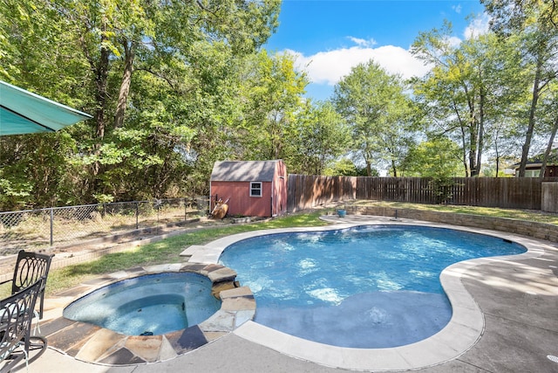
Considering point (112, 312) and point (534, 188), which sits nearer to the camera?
point (112, 312)

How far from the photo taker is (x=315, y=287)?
5375 millimetres

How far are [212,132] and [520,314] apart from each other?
43.5 ft

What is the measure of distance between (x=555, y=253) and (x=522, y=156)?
1046cm

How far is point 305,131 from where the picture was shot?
61.2ft

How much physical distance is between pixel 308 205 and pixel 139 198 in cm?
941

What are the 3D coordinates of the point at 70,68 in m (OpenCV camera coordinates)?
(-7.82, -4.41, 9.19)

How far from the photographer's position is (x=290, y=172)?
20.9 m

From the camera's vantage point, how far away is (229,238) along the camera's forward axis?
7719 millimetres

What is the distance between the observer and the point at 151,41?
31.8ft

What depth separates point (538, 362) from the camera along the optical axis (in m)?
2.44

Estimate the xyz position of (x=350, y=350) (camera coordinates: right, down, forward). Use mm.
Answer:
(771, 1780, 2662)

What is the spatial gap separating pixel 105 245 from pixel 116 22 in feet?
20.0

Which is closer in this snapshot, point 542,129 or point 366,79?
point 542,129

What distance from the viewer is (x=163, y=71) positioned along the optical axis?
36.3 ft

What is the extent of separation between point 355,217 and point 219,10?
1083 cm

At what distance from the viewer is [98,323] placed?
3.57 meters

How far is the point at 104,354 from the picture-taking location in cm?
249

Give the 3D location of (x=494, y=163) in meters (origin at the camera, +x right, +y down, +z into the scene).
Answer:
(19.84, -2.08, 22.55)

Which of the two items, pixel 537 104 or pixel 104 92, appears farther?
pixel 537 104

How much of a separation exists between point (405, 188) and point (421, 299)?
44.0 ft

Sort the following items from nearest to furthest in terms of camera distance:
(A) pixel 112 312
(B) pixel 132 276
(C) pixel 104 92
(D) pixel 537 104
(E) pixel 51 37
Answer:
(A) pixel 112 312 → (B) pixel 132 276 → (E) pixel 51 37 → (C) pixel 104 92 → (D) pixel 537 104

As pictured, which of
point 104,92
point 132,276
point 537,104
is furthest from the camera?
point 537,104
